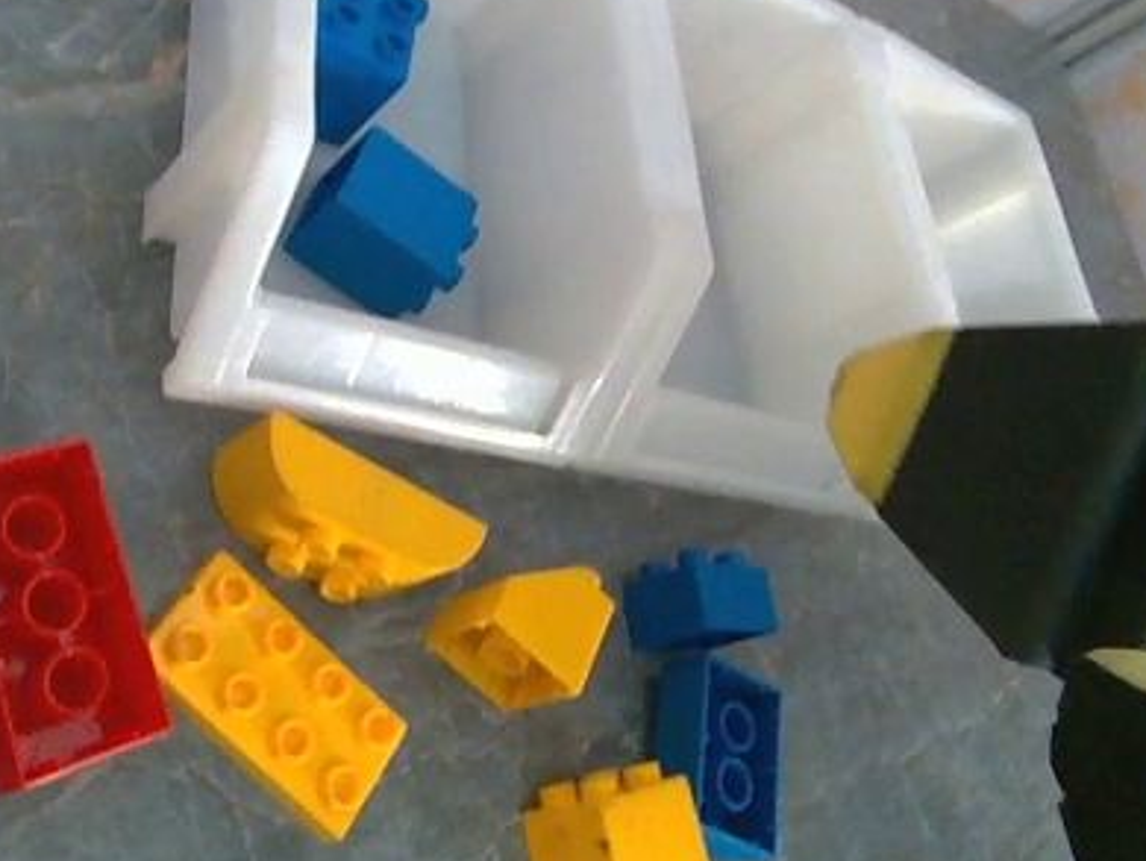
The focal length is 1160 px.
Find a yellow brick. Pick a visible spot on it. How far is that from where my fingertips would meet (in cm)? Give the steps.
Where the fingertips would meet: at (482, 715), depth ≈ 9.4 cm
Yellow brick: at (236, 659), depth ≈ 26.1 cm
Forward = object depth − fingertip depth = 26.1 − 9.4 = 16.7 cm
Right of the fingertips ≈ -5.3 cm
Down from the fingertips ≈ 5.0 cm
Straight-line distance = √(forward² + right² + down²) = √(16.7² + (-5.3)² + 5.0²) = 18.2 cm
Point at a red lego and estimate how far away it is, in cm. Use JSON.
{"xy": [22, 536], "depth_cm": 23.8}
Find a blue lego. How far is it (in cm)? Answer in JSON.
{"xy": [721, 712], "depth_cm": 32.7}
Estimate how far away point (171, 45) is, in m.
0.335
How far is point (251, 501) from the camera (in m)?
0.274
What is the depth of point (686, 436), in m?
0.339
